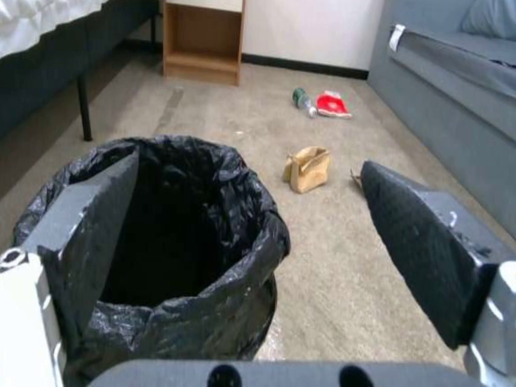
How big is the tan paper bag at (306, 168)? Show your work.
Actual span ~ 16.8 cm
Endpoints: (283, 179), (330, 159)
Span in pixels = sqrt((330 - 283)**2 + (179 - 159)**2) = 51 px
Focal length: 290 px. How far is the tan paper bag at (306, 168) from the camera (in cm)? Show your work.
Depth = focal length * actual span / span in pixels = 290 * 16.8 / 51 = 95.5 cm
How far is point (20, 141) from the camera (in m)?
0.925
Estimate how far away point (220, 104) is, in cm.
132.1
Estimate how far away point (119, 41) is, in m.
1.115
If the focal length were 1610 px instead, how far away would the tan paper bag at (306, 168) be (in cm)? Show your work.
Depth = focal length * actual span / span in pixels = 1610 * 16.8 / 51 = 530.4 cm
